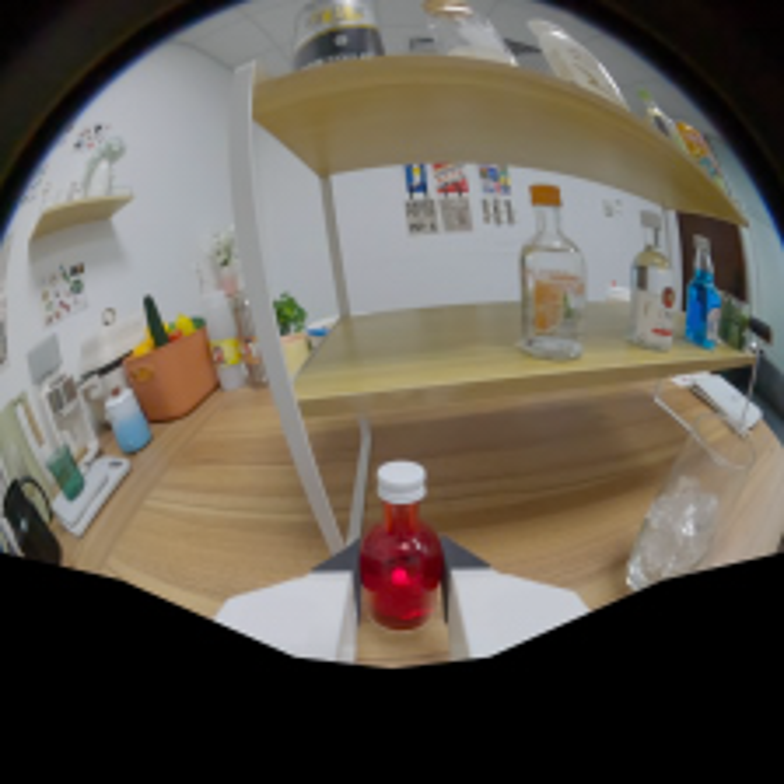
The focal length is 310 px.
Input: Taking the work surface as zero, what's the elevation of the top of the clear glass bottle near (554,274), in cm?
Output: Its top is 24.9 cm up.
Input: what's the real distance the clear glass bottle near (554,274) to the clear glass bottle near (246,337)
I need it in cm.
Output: It comes to 56.3 cm.
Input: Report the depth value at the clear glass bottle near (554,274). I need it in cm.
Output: 12.9 cm from the camera.
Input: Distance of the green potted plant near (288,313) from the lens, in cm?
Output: Close to 127.1 cm.
